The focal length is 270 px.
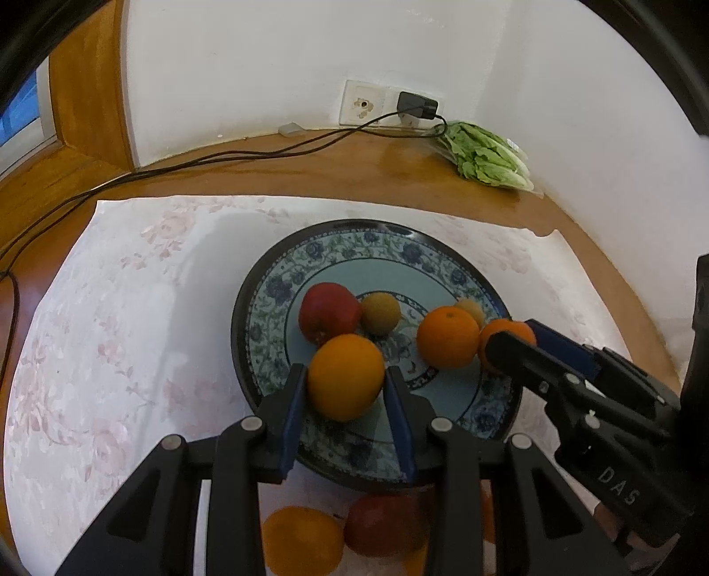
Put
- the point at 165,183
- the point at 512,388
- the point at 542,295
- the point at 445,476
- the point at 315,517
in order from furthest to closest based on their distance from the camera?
the point at 165,183 > the point at 542,295 > the point at 512,388 > the point at 315,517 > the point at 445,476

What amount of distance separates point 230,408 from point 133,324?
0.277 ft

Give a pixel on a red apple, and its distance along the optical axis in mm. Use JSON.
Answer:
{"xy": [328, 312], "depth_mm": 129}

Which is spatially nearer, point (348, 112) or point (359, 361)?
point (359, 361)

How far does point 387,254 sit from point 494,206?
0.833 ft

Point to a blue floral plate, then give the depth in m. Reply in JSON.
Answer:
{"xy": [372, 248], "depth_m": 0.192}

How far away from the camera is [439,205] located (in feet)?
0.95

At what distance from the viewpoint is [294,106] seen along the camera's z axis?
33.1 centimetres

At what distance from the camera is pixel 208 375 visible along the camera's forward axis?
0.13 metres

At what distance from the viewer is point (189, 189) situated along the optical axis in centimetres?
23.5

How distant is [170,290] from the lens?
0.15 m

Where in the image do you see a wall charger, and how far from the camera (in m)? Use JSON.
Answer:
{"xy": [416, 104], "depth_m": 0.371}

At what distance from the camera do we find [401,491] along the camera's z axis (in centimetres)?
9.3

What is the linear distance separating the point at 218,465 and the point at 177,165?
1.093 ft

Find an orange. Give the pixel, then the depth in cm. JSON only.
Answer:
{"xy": [345, 376], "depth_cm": 10.4}

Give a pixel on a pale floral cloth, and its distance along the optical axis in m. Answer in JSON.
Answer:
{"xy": [133, 310], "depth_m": 0.137}

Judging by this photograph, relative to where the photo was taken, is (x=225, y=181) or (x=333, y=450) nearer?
(x=333, y=450)

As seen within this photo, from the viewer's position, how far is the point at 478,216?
0.30m

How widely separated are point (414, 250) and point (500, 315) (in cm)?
8.0

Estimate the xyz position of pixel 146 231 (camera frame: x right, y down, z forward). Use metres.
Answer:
(-0.166, -0.061, 0.181)

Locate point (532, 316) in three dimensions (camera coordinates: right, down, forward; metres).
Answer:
(0.169, 0.011, 0.197)

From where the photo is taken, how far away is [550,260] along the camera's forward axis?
0.26 meters

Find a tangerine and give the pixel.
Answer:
(507,326)
